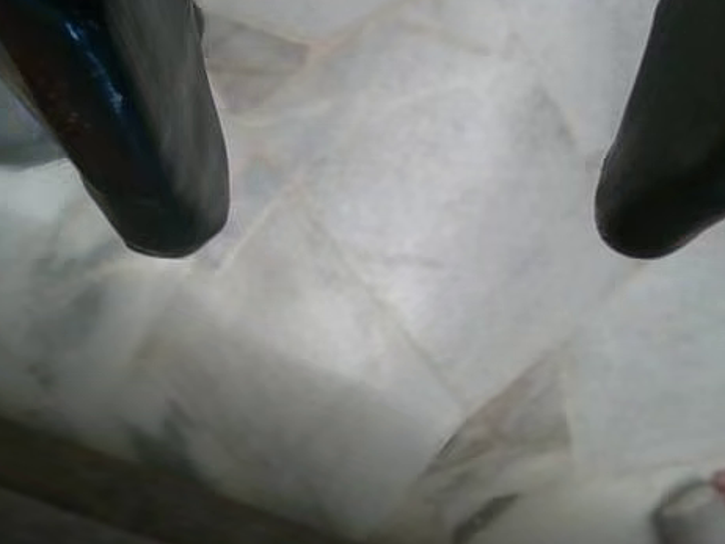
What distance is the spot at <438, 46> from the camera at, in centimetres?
62.2
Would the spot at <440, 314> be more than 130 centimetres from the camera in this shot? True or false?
false
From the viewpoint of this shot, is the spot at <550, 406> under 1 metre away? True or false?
true
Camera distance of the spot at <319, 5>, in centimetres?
59.7
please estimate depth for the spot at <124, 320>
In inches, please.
24.9
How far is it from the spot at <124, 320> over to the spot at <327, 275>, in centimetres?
21.2
